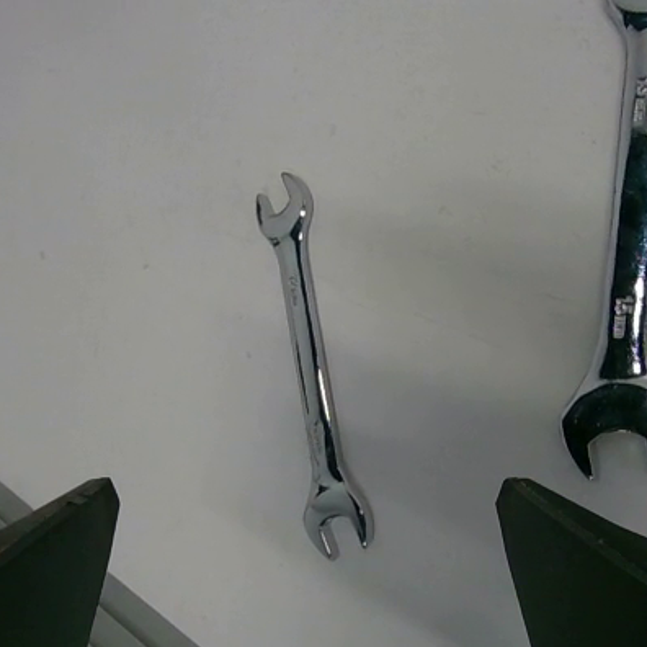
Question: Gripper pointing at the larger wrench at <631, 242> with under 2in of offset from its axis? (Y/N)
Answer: N

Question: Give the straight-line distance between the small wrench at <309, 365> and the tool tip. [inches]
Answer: roughly 4.4in

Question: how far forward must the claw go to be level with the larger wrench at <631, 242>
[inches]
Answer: roughly 2.9in

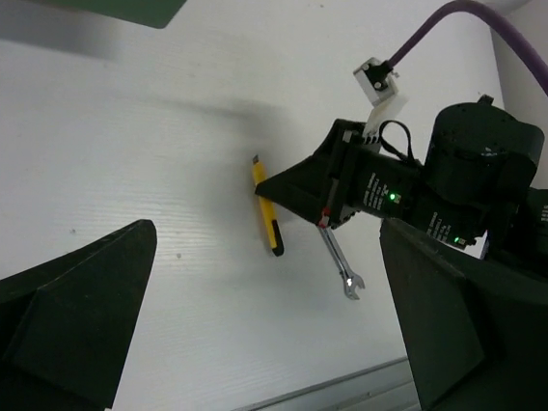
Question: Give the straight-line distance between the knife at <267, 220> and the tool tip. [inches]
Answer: roughly 9.9in

